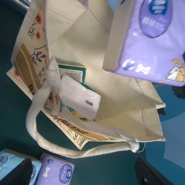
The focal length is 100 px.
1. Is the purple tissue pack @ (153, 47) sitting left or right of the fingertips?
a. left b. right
b
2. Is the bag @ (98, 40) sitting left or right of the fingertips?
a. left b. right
b
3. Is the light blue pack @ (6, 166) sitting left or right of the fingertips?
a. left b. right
a
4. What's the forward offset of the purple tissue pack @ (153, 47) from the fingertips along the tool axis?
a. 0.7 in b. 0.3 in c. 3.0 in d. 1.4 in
c
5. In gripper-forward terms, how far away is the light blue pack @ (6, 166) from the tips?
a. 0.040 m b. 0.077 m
b
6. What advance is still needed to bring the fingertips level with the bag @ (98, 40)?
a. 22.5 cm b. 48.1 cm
a
